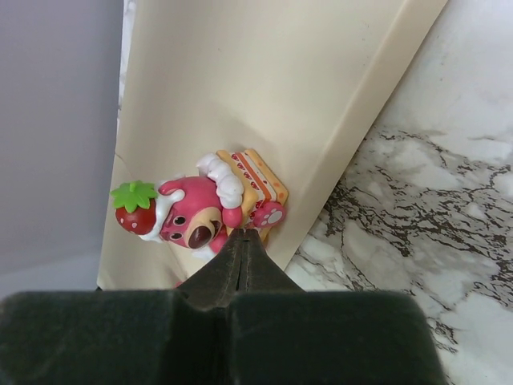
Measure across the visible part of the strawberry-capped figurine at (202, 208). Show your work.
Actual size ≈ 7.0 cm
Edge pixels: (132, 233), (280, 182)
Size in pixels = √((280 − 132)² + (233 − 182)²) = 157 px
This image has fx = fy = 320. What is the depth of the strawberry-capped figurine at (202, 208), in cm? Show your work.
Depth = focal length × actual size / size in pixels = 320 × 7.0 / 157 = 14.3 cm
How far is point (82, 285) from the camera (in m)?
0.539
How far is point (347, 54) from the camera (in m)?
0.122
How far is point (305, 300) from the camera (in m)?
0.033
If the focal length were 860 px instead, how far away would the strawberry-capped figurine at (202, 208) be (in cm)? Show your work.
Depth = focal length × actual size / size in pixels = 860 × 7.0 / 157 = 38.3 cm
